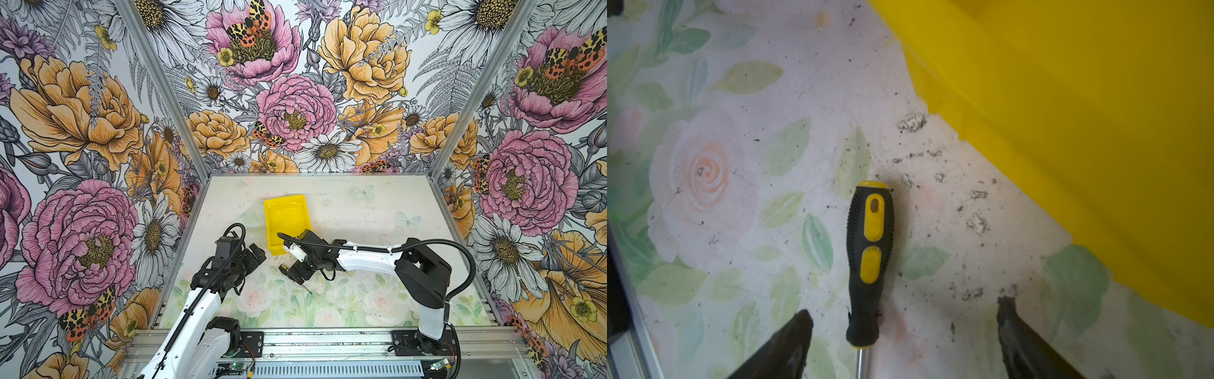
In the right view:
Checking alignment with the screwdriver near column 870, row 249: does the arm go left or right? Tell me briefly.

Left!

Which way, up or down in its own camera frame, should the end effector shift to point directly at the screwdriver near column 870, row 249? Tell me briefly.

Up, toward the screwdriver near column 870, row 249.

